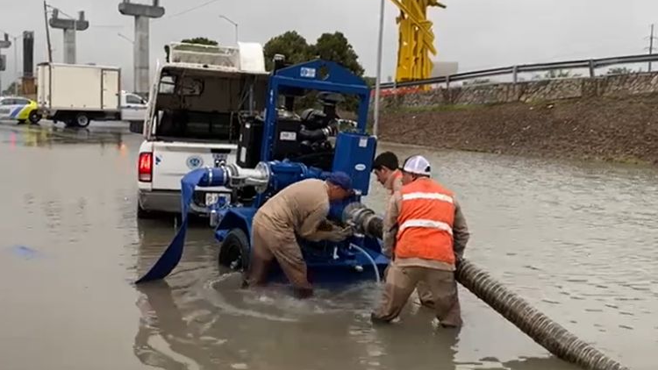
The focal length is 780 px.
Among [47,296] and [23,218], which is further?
[23,218]

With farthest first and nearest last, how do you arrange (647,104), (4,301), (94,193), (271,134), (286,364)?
(647,104)
(94,193)
(271,134)
(4,301)
(286,364)

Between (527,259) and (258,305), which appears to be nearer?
(258,305)

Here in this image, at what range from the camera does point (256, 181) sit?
725 centimetres

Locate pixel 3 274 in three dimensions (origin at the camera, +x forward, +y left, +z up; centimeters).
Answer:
(739, 311, -86)

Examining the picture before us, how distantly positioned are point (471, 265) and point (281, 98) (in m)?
2.86

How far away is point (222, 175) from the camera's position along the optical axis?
769 cm

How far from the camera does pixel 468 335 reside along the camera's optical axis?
6118 mm

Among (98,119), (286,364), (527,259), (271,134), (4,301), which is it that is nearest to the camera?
(286,364)

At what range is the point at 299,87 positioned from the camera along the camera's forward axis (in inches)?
294

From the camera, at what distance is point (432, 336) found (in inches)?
237

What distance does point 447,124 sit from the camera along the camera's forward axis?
31.8 metres

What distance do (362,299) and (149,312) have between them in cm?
185

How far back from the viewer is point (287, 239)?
257 inches

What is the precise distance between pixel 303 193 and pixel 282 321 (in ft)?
3.53

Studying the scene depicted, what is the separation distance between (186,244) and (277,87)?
2.73m

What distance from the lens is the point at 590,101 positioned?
1087 inches

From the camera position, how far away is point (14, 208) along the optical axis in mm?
11374

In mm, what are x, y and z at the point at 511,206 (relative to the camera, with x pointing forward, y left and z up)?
(13467, -3110, -366)

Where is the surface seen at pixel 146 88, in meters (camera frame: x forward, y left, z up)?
(69.81, 16.38, 8.65)

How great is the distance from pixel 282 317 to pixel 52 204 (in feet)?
22.6

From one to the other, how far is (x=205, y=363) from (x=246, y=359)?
281mm

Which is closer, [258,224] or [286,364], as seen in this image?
[286,364]
